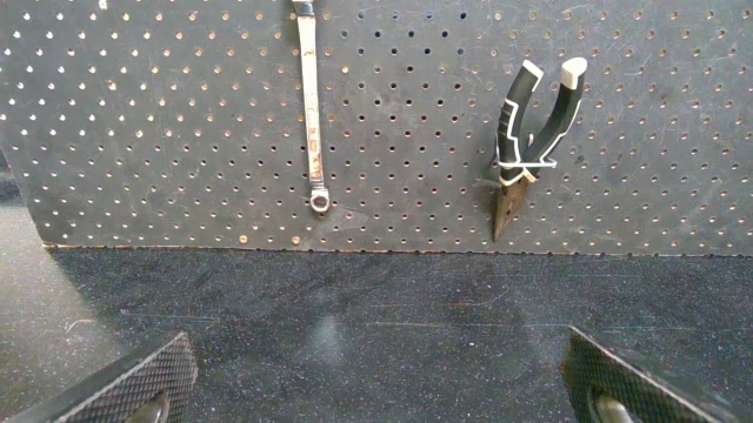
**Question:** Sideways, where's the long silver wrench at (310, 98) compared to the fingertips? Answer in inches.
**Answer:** 2.5 left

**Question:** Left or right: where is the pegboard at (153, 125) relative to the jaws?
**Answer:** left

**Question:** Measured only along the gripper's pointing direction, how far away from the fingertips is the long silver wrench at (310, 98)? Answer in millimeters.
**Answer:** 245

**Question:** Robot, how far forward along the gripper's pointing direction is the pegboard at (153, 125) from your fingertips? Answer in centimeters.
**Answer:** 24.8

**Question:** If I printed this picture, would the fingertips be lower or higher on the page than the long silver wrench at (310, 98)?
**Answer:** lower

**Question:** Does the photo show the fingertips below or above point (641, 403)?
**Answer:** above

